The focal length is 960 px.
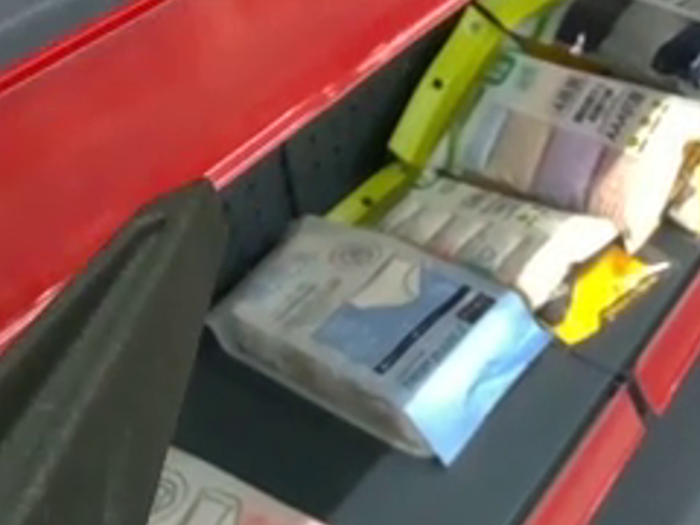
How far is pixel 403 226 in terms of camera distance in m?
0.727

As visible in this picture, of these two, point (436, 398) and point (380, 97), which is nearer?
point (436, 398)

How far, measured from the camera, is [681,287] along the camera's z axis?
68.8 centimetres

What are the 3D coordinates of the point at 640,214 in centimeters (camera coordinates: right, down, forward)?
(21.5, -3.5, 69.2)

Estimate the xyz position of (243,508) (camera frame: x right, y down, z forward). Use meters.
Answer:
(-0.056, 0.138, 0.560)

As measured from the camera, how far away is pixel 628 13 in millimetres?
776

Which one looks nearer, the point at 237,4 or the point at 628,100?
the point at 237,4

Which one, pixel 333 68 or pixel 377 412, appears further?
pixel 377 412

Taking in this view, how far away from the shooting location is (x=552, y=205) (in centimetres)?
72.5

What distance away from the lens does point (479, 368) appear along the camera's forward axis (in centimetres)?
61.6

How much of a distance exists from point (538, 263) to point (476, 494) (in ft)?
0.549

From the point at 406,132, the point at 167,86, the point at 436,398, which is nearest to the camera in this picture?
the point at 167,86

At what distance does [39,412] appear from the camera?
0.096 m

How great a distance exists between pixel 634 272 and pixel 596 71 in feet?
0.602

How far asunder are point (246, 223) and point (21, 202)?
0.559 m

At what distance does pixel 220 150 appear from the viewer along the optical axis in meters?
0.214

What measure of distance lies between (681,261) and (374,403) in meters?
0.267

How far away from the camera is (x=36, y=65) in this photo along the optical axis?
18.9 centimetres

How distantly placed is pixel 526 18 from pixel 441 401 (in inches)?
14.81

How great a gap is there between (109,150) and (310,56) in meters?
0.053

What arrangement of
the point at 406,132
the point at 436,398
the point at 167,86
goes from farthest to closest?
the point at 406,132 > the point at 436,398 > the point at 167,86

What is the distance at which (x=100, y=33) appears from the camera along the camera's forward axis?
19.6 cm

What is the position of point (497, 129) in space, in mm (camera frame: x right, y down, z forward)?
(120, -105, 767)
